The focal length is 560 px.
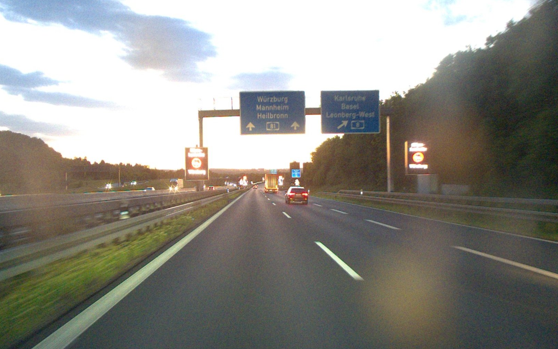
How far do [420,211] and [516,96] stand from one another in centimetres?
1017

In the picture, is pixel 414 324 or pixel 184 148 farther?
pixel 184 148

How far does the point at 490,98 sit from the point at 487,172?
495 centimetres

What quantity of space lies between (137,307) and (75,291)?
5.65 ft

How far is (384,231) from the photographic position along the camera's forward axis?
1972cm

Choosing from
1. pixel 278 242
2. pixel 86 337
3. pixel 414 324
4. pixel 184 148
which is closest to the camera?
pixel 86 337

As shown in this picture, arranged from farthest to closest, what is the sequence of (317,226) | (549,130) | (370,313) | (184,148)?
(184,148), (549,130), (317,226), (370,313)

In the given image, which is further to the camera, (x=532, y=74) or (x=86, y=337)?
(x=532, y=74)

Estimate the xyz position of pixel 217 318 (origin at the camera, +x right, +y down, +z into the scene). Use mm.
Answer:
(-712, 1599, 6438)

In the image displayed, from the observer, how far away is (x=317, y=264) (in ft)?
36.0

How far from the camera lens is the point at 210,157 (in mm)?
42296

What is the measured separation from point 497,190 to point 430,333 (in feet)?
99.1

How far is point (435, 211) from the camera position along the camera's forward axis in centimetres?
3403

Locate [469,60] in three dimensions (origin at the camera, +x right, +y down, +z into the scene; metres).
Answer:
(17.46, -10.02, 51.57)

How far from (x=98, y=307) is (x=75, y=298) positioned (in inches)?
40.5

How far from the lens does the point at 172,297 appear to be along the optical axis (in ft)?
24.8

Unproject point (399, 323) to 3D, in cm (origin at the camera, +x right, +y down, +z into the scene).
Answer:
(139, 163, 642)

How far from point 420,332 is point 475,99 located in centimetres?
4089

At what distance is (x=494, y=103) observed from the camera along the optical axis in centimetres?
3858

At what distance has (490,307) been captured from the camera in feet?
23.8

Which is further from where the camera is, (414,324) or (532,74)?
(532,74)

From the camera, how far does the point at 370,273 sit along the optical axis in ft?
32.7

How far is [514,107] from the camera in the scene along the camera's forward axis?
129ft
